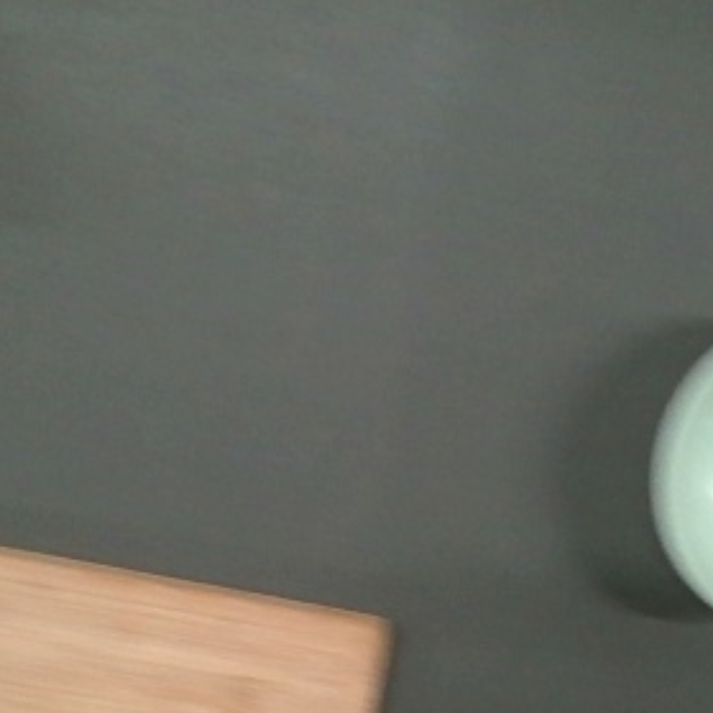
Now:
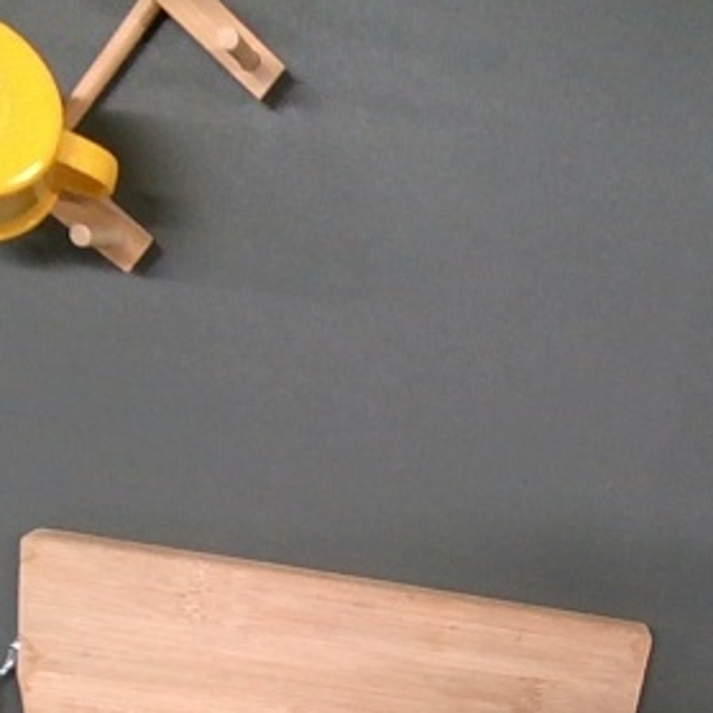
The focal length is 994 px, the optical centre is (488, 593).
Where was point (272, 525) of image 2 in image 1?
out of view
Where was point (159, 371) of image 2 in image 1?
out of view
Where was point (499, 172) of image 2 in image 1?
[186, 75]
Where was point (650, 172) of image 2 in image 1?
[364, 81]
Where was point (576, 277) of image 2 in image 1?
[282, 202]
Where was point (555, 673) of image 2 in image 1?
[272, 671]
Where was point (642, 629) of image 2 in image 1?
[375, 623]
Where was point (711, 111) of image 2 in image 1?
[433, 10]
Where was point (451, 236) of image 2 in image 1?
[131, 149]
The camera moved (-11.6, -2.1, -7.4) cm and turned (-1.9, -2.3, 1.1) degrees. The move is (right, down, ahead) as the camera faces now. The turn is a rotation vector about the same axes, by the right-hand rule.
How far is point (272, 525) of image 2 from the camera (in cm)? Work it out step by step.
Match in image 1: out of view, so can't triangulate
Depth ≈ 51.9 cm
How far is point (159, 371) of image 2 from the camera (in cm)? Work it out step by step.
Match in image 1: out of view, so can't triangulate
Depth ≈ 49.6 cm
